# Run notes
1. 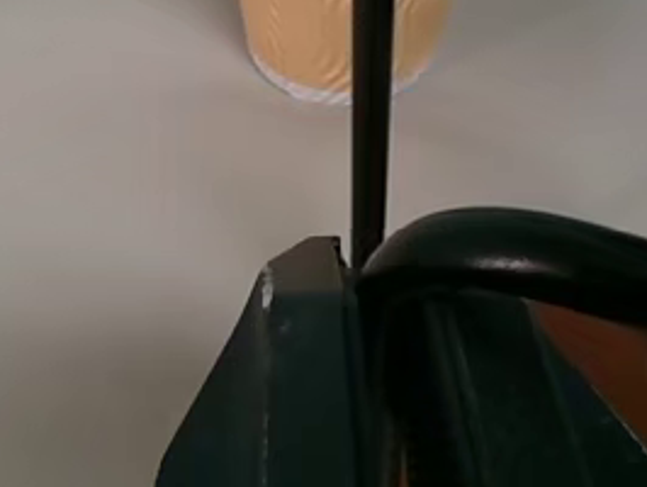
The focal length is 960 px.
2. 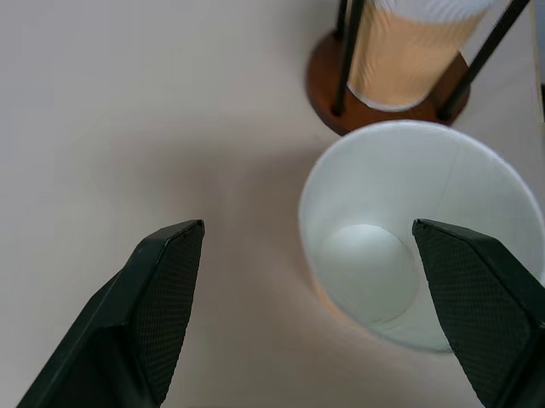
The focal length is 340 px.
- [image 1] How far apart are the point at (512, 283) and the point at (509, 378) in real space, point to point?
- It's about 7 millimetres.
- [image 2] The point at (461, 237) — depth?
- Depth: 80 millimetres.
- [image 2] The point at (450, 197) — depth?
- Somewhere near 131 millimetres.
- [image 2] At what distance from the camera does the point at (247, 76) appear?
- Maybe 228 millimetres.
